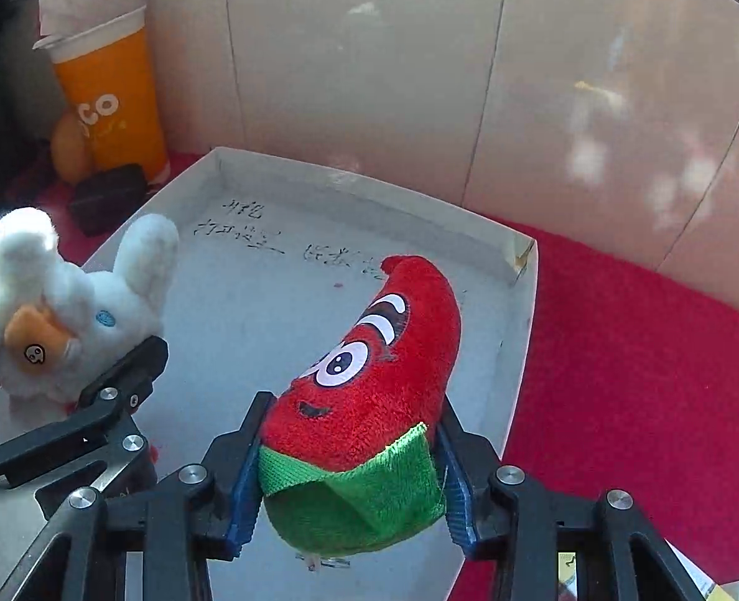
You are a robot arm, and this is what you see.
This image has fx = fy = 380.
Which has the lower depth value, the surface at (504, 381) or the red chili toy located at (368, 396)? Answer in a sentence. Weighing the surface at (504, 381) against the red chili toy located at (368, 396) for camera distance, the nearer is the red chili toy located at (368, 396).
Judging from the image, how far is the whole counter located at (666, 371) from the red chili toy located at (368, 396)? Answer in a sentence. The vector from the whole counter located at (666, 371) to the red chili toy located at (368, 396) has a length of 25.2 centimetres.
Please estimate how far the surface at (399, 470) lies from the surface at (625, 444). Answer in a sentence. Between the surface at (399, 470) and the surface at (625, 444), the distance is 18.8 centimetres.
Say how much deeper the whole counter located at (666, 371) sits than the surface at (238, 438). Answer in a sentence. Taking the surface at (238, 438) as the reference, the whole counter located at (666, 371) is farther away by 12.4 centimetres.
